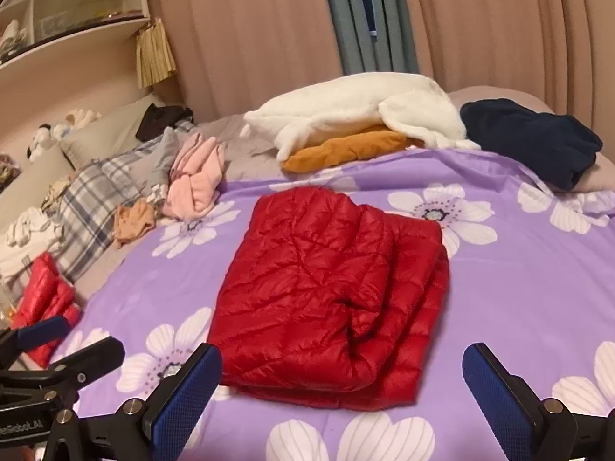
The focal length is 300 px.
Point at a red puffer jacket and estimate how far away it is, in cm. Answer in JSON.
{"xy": [328, 301], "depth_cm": 23.0}
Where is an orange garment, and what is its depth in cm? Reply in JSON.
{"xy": [378, 141], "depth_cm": 56.1}
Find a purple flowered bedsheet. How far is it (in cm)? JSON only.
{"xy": [572, 288], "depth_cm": 30.0}
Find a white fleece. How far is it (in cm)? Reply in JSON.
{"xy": [313, 113], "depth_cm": 58.5}
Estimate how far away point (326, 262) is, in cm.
25.4
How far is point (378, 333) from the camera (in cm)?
23.3
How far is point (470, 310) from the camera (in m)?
0.313
